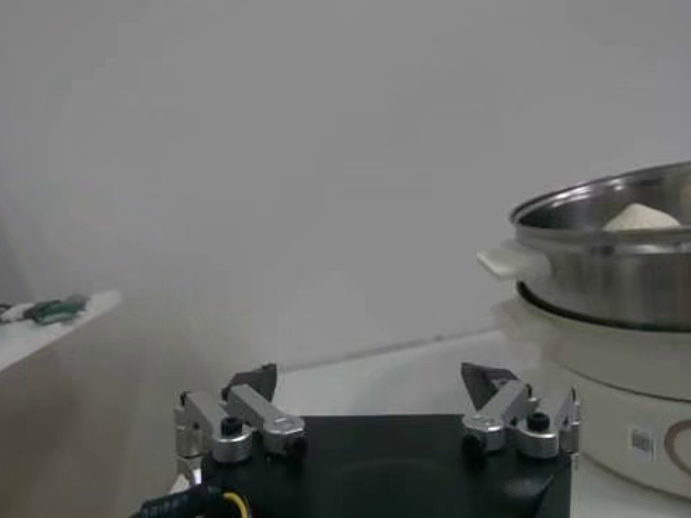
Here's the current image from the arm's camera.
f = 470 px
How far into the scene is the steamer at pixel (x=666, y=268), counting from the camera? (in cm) 30.9 cm
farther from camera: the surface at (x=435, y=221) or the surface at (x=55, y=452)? The surface at (x=55, y=452)
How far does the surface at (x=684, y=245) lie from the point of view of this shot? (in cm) 30.1 cm
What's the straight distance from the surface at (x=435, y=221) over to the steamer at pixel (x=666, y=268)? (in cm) 42.4 cm
